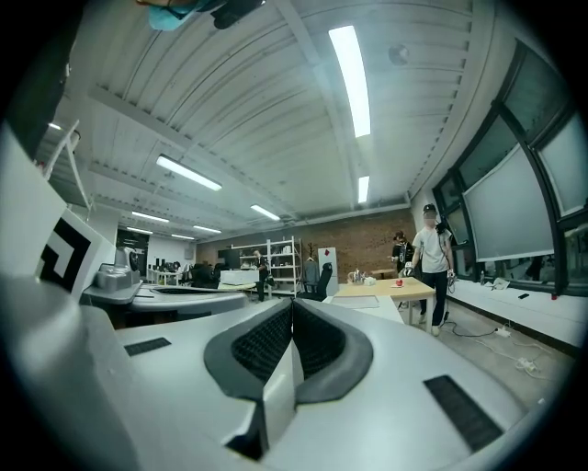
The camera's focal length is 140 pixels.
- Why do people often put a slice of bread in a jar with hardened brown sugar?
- The sugar takes up moisture from the bread and becomes soft again.
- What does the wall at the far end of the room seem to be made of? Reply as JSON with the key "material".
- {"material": "brick"}
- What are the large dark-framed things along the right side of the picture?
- Windows
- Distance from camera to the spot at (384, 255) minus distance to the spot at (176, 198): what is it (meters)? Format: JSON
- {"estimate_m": 0.81}
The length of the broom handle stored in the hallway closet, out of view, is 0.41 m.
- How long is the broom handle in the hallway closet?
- The broom handle in the hallway closet is 0.41 m long.
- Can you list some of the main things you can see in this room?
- People, tables, shelves, windows, ceiling lights
